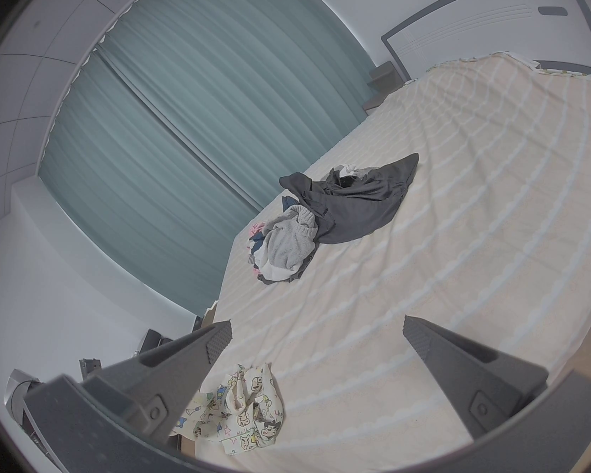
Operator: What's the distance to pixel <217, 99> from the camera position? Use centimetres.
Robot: 120.1 cm
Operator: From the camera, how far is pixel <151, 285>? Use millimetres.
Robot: 1830 mm
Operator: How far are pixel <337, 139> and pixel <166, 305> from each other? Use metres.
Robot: 2.584 m
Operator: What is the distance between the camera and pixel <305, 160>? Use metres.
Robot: 1.547 m
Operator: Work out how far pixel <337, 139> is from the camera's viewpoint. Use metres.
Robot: 1.496 m
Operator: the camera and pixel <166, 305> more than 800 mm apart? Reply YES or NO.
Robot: YES
